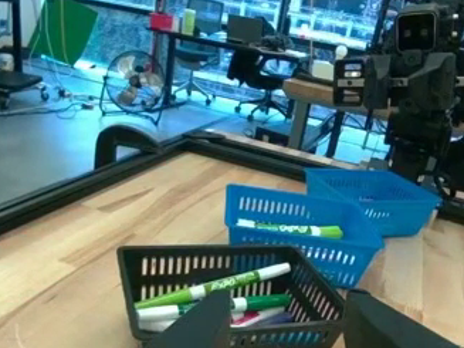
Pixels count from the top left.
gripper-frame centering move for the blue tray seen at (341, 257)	7.7 centimetres to the right, 11.5 centimetres down
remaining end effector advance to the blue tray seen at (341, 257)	30.6 centimetres
